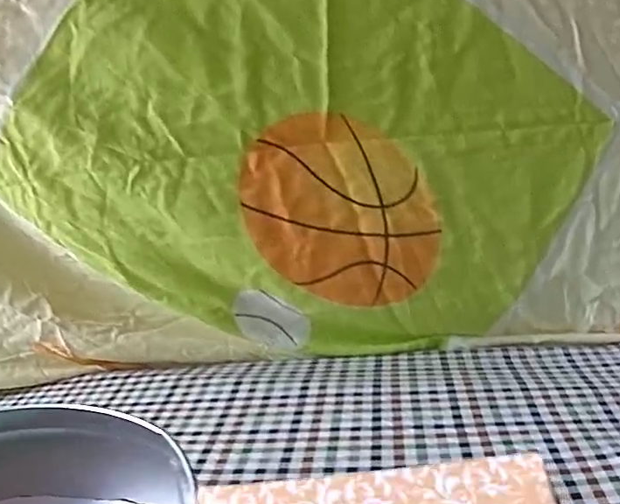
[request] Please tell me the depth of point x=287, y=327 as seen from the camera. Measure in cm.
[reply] 45.7 cm.
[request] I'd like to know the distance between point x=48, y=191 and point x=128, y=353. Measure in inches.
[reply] 6.5 in.
